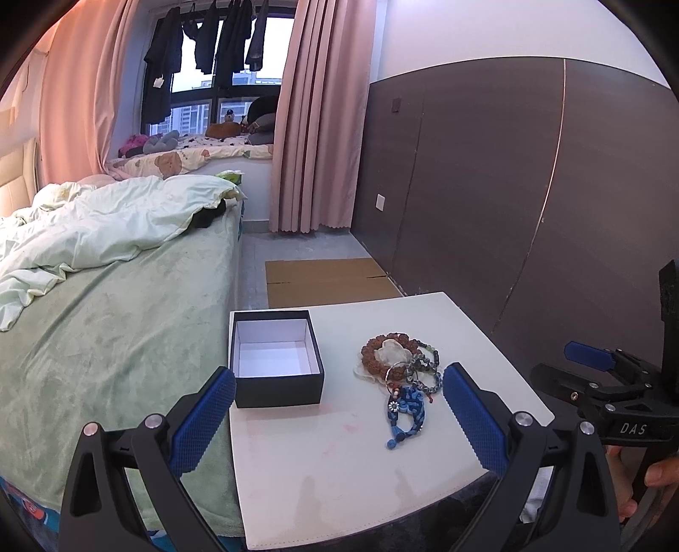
The depth of the spot at pixel column 247, row 201 is 1.69 m.
The spot at pixel column 276, row 297 sits 1.23 m from the camera.
The camera's distance to the spot at pixel column 453, row 218 comes out to 0.95 m.
A straight line from the spot at pixel column 308, row 257 to the spot at pixel column 247, row 201 would be 0.63 m long.
The range from the camera to the spot at pixel column 343, row 277 is 1.44 m.
